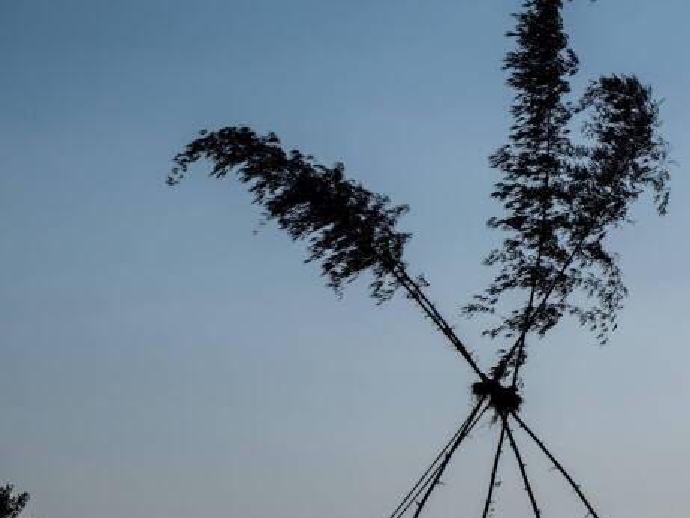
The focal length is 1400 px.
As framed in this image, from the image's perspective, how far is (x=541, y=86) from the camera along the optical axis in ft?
87.5

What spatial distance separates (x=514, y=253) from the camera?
85.9 ft

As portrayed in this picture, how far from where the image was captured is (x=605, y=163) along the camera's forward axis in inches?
1045

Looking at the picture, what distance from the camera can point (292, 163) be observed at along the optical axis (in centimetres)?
2656

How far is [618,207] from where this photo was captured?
86.8ft

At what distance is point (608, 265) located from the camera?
2626 centimetres

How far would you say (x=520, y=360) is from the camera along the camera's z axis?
25.8 meters

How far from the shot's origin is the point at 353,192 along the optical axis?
26.6 meters

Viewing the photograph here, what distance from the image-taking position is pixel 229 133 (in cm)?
2649
